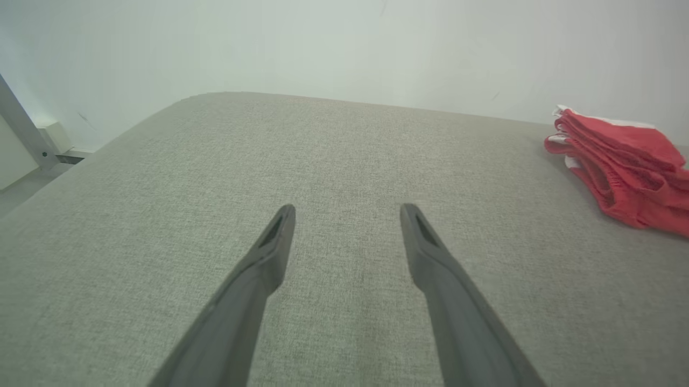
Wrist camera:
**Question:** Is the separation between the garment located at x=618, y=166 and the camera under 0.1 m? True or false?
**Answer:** False.

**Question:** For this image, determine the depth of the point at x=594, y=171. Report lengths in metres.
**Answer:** Close to 0.247 m.

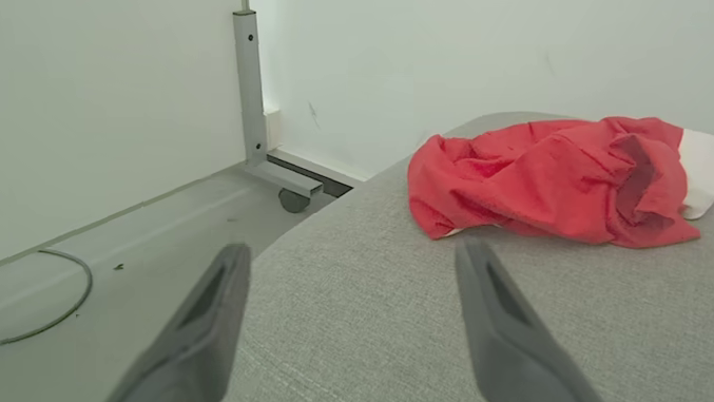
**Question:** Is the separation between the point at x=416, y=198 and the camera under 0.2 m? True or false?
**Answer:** False.

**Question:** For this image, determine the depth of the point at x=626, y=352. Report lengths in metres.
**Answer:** Close to 0.272 m.

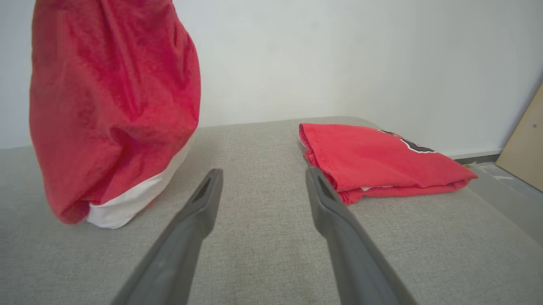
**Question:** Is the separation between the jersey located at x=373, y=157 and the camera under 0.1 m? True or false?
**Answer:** False.

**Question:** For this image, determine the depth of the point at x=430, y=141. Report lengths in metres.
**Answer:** Close to 0.801 m.

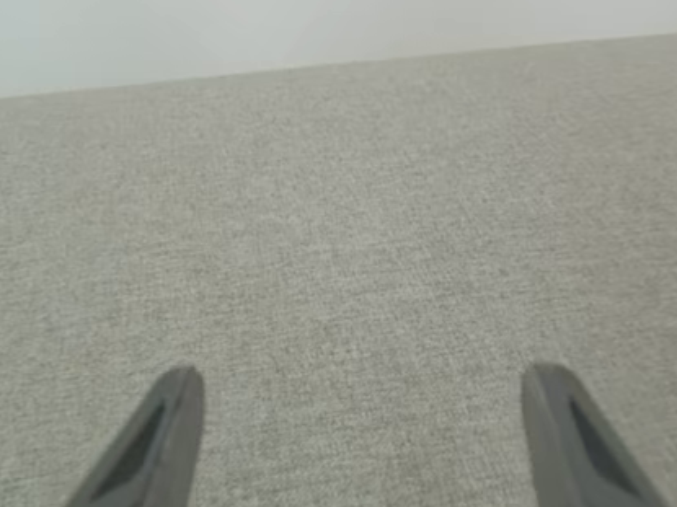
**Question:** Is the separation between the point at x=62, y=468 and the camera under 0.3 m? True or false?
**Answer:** True.

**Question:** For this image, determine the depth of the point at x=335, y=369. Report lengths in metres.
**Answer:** Close to 0.196 m.

